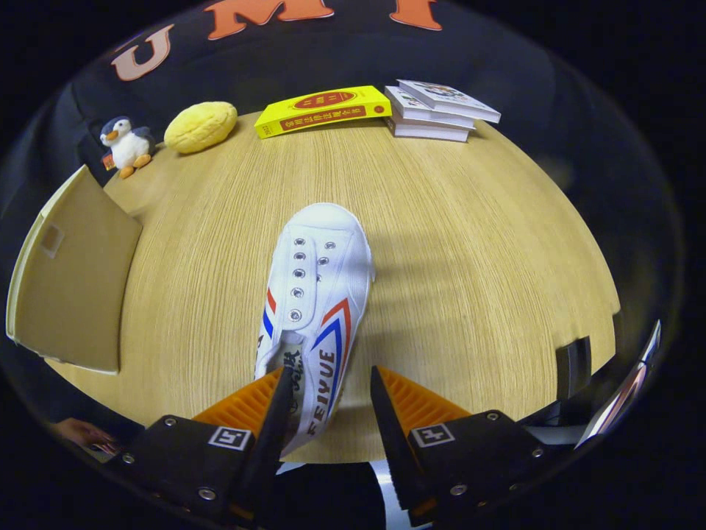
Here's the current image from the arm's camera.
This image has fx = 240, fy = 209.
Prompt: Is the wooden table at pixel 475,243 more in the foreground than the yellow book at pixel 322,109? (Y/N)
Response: Y

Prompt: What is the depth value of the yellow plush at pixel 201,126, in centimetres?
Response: 32.7

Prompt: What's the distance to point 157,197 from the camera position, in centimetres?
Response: 32.2

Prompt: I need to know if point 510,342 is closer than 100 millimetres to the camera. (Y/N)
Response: N

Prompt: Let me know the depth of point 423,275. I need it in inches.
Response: 9.3

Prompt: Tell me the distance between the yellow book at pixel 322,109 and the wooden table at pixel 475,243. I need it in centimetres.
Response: 35.8

